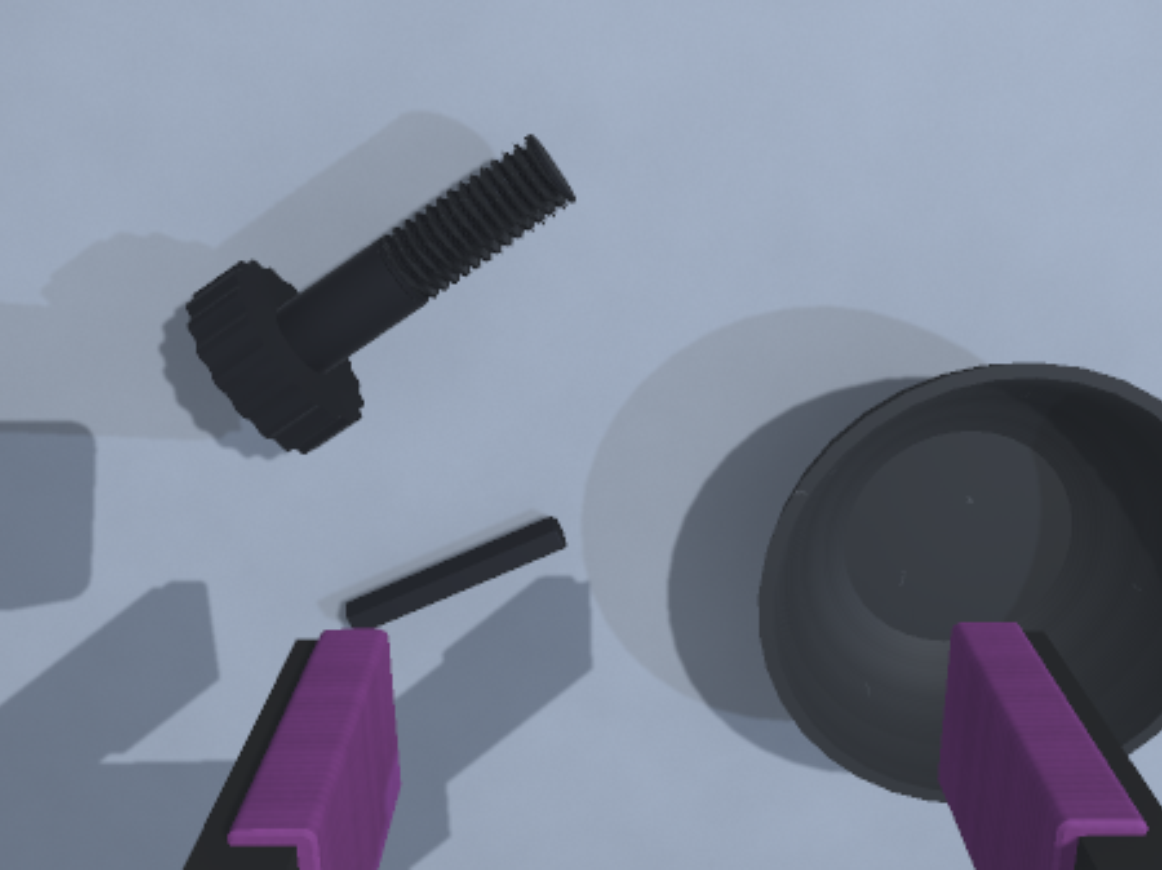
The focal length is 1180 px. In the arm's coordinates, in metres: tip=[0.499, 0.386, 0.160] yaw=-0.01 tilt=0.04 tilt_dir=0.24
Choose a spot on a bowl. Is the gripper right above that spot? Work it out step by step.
Bowl: at (998, 538)
Where the gripper would land: (627, 424)
Error right in the picture ≈ 0.084 m
Error up in the picture ≈ -0.028 m
Picture right, in the arm's axes = (cos(yaw), sin(yaw)) = (cos(-0.01), sin(-0.01)) = (1.000, -0.010)
Picture up, in the arm's axes = (-sin(yaw), cos(yaw)) = (0.010, 1.000)
Move = error right * picture right + error up * picture up = 0.084 * (1.000, -0.010) + (-0.028) * (0.010, 1.000) = (0.084, -0.029) m
Target = tip + move = (0.499, 0.386) + (0.084, -0.029) = (0.583, 0.357) m
Distance to move = sqrt(0.084^2 + (-0.029)^2) = 0.089 m
Lined up (within 0.02 m)? 0.089 >= 0.02, so no
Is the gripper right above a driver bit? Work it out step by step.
Driver bit: at (455, 574)
Where the gripper would land: (627, 424)
Error right in the picture ≈ -0.039 m
Error up in the picture ≈ -0.032 m
Picture right, in the arm's axes = (cos(yaw), sin(yaw)) = (cos(-0.01), sin(-0.01)) = (1.000, -0.010)
Picture up, in the arm's axes = (-sin(yaw), cos(yaw)) = (0.010, 1.000)
Move = error right * picture right + error up * picture up = -0.039 * (1.000, -0.010) + (-0.032) * (0.010, 1.000) = (-0.039, -0.032) m
Target = tip + move = (0.499, 0.386) + (-0.039, -0.032) = (0.460, 0.354) m
Distance to move = sqrt((-0.039)^2 + (-0.032)^2) = 0.050 m
Lined up (within 0.02 m)? 0.050 >= 0.02, so no
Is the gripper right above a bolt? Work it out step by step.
Bolt: at (357, 300)
Where the gripper would land: (627, 424)
Error right in the picture ≈ -0.052 m
Error up in the picture ≈ 0.035 m
Picture right, in the arm's axes = (cos(yaw), sin(yaw)) = (cos(-0.01), sin(-0.01)) = (1.000, -0.010)
Picture up, in the arm's axes = (-sin(yaw), cos(yaw)) = (0.010, 1.000)
Move = error right * picture right + error up * picture up = -0.052 * (1.000, -0.010) + 0.035 * (0.010, 1.000) = (-0.052, 0.036) m
Target = tip + move = (0.499, 0.386) + (-0.052, 0.036) = (0.447, 0.422) m
Distance to move = sqrt((-0.052)^2 + 0.036^2) = 0.063 m
Lined up (within 0.02 m)? 0.063 >= 0.02, so no
